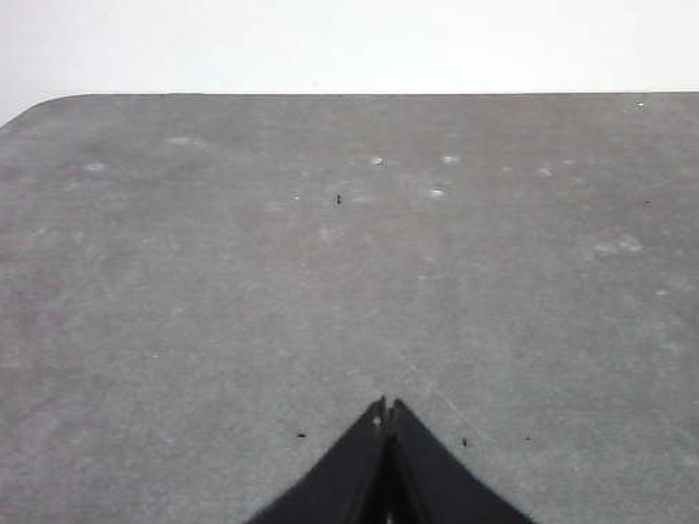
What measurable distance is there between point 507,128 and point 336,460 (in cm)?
56.7

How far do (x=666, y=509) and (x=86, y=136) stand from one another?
1.911 feet

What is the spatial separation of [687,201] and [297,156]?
0.321m

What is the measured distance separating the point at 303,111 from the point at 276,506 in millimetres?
629

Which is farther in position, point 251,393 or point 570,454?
point 251,393

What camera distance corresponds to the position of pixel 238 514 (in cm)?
24.7

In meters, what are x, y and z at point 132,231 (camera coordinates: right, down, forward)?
(-0.151, -0.021, 0.457)

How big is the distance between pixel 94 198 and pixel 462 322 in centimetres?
31.3

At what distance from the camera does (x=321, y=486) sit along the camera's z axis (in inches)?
3.62

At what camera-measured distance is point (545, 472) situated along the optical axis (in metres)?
0.256

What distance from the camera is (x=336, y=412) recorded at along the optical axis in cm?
29.3

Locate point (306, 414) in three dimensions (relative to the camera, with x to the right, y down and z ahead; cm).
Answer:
(-2.0, 7.0, 29.3)

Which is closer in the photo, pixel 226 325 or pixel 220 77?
pixel 226 325

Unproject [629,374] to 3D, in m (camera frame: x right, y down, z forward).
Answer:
(0.139, 0.056, 0.306)

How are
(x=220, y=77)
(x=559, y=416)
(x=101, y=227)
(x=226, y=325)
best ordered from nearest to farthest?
(x=559, y=416) < (x=226, y=325) < (x=101, y=227) < (x=220, y=77)

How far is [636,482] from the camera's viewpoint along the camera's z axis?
25.0 centimetres

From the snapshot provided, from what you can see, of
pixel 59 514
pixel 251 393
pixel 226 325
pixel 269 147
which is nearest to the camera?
pixel 59 514

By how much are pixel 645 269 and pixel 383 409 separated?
31.2cm

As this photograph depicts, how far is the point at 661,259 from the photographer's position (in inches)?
15.71

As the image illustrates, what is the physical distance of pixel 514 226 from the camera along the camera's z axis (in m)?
0.446

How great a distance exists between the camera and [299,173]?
54.1 cm

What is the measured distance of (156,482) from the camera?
0.263m

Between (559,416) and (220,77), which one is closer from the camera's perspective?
(559,416)
